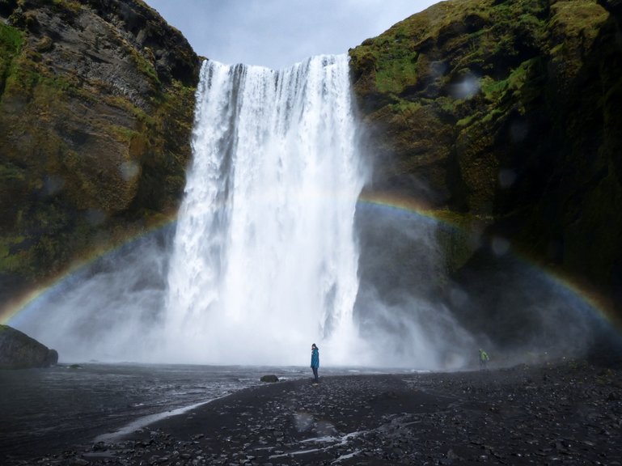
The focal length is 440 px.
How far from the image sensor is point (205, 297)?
38.5 metres

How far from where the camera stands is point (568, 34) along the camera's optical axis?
973 inches

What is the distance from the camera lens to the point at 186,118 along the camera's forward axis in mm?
43000

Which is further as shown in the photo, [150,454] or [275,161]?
[275,161]

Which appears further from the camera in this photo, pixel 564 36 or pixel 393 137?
pixel 393 137

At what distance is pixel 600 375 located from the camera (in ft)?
54.6

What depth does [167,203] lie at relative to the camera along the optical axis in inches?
1569

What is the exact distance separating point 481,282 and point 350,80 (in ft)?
72.1

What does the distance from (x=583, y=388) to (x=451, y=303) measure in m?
17.9

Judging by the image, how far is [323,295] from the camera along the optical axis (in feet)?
121

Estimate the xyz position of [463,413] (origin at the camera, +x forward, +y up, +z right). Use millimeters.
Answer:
(10992, -4446, 3777)

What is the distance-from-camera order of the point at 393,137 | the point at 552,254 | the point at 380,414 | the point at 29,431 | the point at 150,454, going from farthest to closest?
1. the point at 393,137
2. the point at 552,254
3. the point at 380,414
4. the point at 29,431
5. the point at 150,454

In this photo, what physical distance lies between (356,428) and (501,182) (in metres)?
24.2

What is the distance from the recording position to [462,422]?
32.5 feet

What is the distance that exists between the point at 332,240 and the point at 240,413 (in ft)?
91.3

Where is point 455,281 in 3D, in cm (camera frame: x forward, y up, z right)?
(3139, -340, 1021)

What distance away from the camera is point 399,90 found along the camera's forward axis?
3812cm

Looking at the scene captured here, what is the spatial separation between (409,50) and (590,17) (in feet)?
57.4

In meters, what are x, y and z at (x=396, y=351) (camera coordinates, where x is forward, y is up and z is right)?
(33.53, -8.93, 6.46)

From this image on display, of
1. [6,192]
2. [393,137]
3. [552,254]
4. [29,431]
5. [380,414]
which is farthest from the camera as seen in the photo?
[393,137]

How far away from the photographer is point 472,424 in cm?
968

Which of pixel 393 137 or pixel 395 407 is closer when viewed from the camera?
pixel 395 407

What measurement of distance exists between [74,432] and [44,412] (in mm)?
2751
